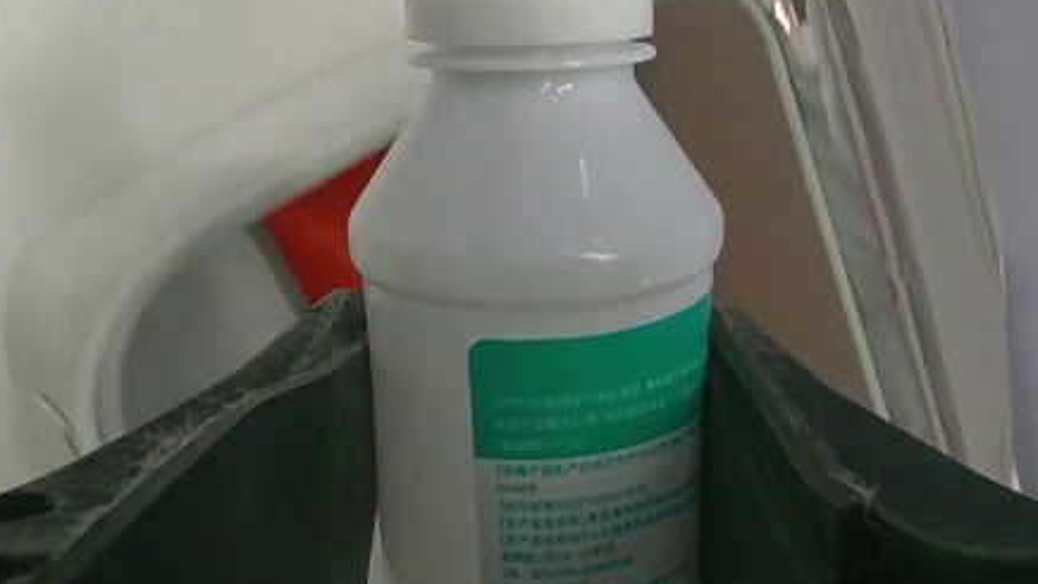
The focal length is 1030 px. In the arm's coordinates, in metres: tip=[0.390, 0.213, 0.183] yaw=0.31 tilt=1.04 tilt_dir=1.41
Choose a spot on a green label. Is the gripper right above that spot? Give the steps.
Green label: at (571, 394)
Spot straight below the gripper: (175, 262)
Error right in the picture ≈ -0.022 m (measured in the arm's xy plane; from this camera angle, the point appears right of the landing spot)
Error up in the picture ≈ -0.003 m
Picture right, in the arm's axes = (cos(yaw), sin(yaw)) = (cos(0.31), sin(0.31)) = (0.952, 0.305)
Picture up, in the arm's axes = (-sin(yaw), cos(yaw)) = (-0.305, 0.952)
Move = error right × picture right + error up × picture up = -0.022 × (0.952, 0.305) + (-0.003) × (-0.305, 0.952) = (-0.020, -0.010) m
Target = tip + move = (0.390, 0.213) + (-0.020, -0.010) = (0.370, 0.203) m
Distance to move = √((-0.020)² + (-0.010)²) = 0.022 m
Lined up (within 0.02 m)? 0.022 ≥ 0.02, so no
